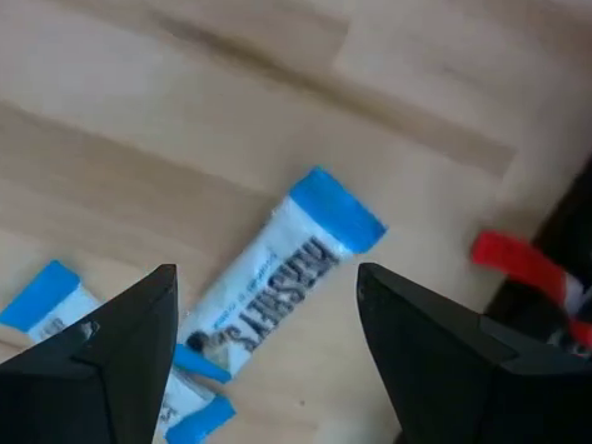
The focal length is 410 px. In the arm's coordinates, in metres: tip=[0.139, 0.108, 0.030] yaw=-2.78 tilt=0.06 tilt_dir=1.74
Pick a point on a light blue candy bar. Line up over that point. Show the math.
Light blue candy bar: pixel (273, 288)
Going straight down, the gripper lands at: (273, 237)
Error right in the picture ≈ 0.000 m
Error up in the picture ≈ -0.019 m
Picture right, in the arm's axes = (cos(yaw), sin(yaw)) = (cos(-2.78), sin(-2.78)) = (-0.935, -0.354)
Picture up, in the arm's axes = (-sin(yaw), cos(yaw)) = (0.354, -0.935)
Move = error right × picture right + error up × picture up = 0.000 × (-0.935, -0.354) + (-0.019) × (0.354, -0.935) = (-0.007, 0.018) m
Target = tip + move = (0.139, 0.108) + (-0.007, 0.018) = (0.132, 0.126) m
Distance to move = √((-0.007)² + 0.018²) = 0.019 m
Already lined up (within 0.02 m)? 0.019 < 0.02, so yes
